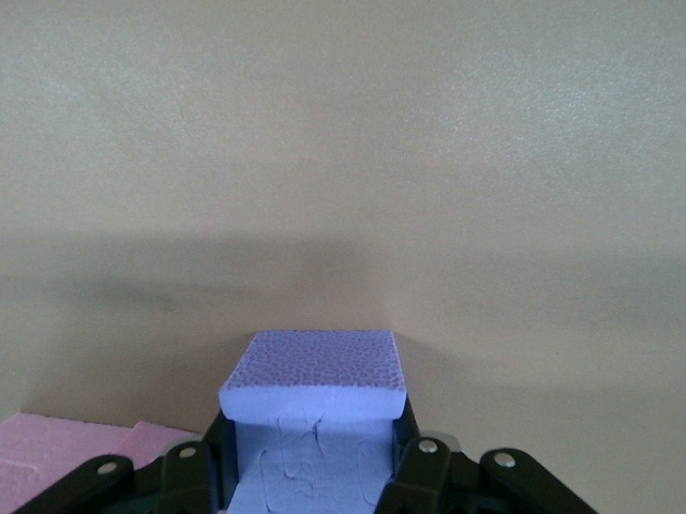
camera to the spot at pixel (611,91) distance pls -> 0.162 metres
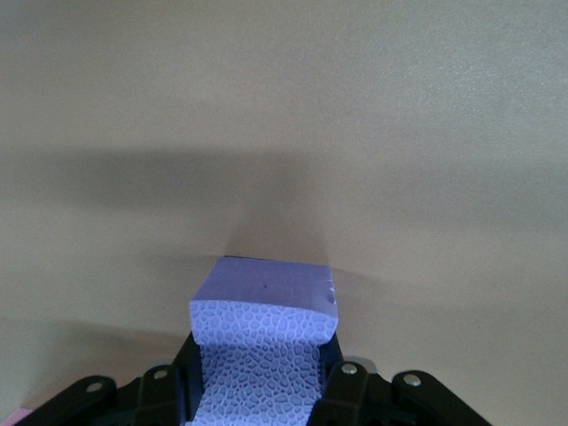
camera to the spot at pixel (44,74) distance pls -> 0.176 metres
